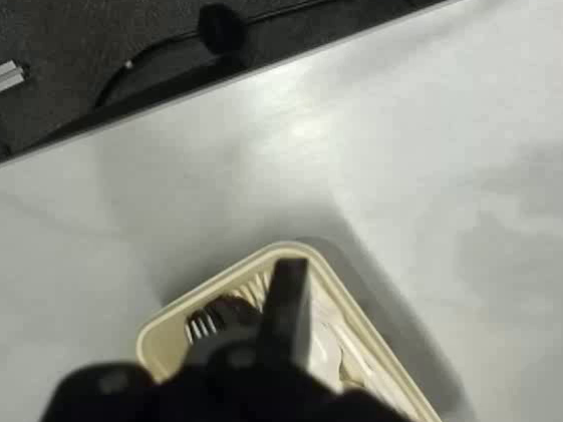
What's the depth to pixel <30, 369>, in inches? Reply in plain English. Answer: Seen from the camera, pixel <30, 369> lies at a depth of 24in.
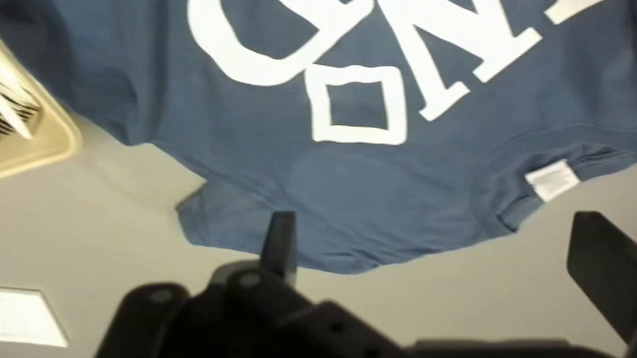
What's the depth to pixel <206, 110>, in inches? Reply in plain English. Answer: Seen from the camera, pixel <206, 110> lies at a depth of 17in.
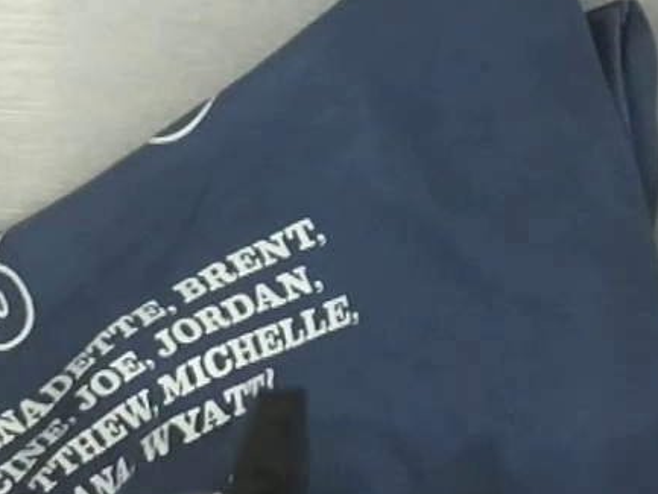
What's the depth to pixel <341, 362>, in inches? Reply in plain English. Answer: Seen from the camera, pixel <341, 362> lies at a depth of 14in.
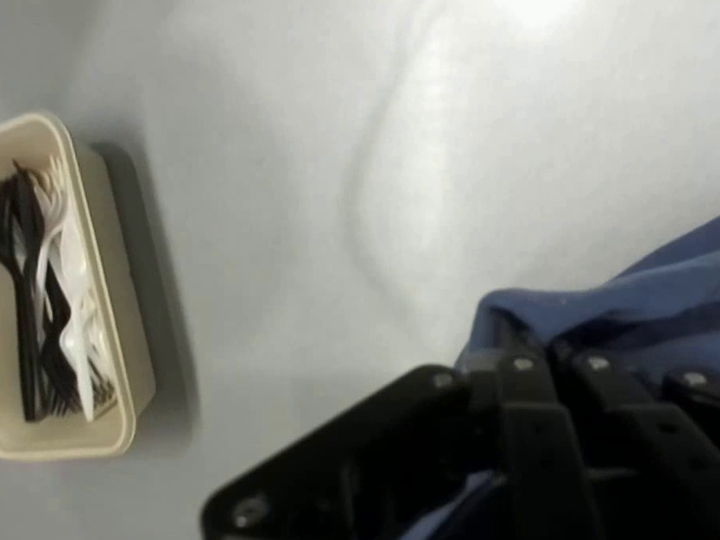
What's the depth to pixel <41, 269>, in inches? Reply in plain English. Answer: Seen from the camera, pixel <41, 269> lies at a depth of 17in.
